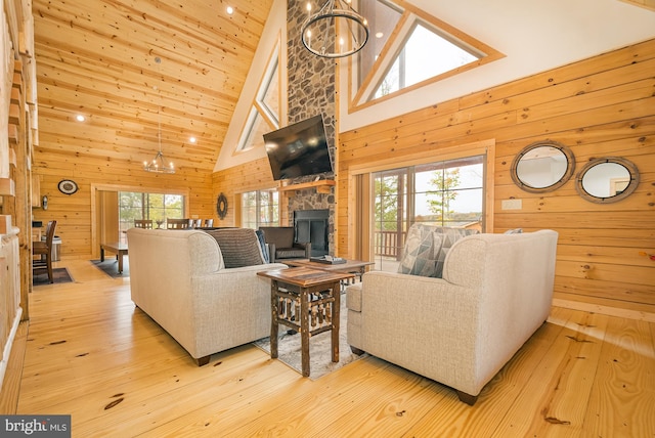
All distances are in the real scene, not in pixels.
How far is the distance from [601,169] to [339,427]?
3210 millimetres

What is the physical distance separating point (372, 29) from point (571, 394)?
16.9 ft

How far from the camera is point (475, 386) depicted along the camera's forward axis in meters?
1.41

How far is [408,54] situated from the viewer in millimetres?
4297

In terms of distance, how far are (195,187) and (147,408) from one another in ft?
26.3

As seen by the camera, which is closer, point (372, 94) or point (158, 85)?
point (372, 94)

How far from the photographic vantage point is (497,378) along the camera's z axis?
1710mm

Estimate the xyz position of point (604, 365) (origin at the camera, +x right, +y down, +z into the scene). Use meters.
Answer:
(1.72, 0.92, 1.84)

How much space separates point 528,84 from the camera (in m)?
3.16

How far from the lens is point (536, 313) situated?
2.17m

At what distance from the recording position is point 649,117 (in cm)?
254

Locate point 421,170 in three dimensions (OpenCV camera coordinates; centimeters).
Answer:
(141, -73, 445)

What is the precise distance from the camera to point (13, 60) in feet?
7.61

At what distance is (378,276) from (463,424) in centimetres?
78

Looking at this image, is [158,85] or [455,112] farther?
[158,85]

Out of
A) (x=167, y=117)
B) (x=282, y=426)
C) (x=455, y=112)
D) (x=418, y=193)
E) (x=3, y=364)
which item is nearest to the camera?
(x=282, y=426)

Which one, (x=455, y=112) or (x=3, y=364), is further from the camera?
(x=455, y=112)

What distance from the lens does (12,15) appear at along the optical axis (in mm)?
2023

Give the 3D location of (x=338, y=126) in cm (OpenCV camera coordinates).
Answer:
(19, -162, 516)

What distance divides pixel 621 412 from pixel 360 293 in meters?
1.35

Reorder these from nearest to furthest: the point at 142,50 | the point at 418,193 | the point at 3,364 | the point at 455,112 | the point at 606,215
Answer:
the point at 3,364 → the point at 606,215 → the point at 455,112 → the point at 418,193 → the point at 142,50

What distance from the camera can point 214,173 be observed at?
879 centimetres

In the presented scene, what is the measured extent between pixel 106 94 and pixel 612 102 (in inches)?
310
